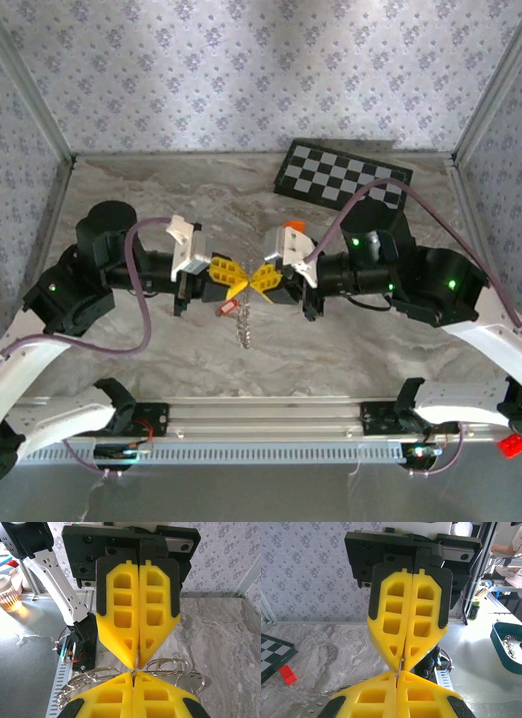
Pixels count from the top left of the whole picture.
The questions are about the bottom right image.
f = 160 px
Operator: Before I go further, how long is the small red block at pixel (x=288, y=674)?
A) 0.066 m
B) 0.134 m
C) 0.016 m
D) 0.032 m
Robot: A) 0.066 m
Operator: what depth is the small red block at pixel (x=288, y=674) at
A) 1.660 m
B) 1.129 m
C) 0.522 m
D) 0.767 m
Robot: C) 0.522 m
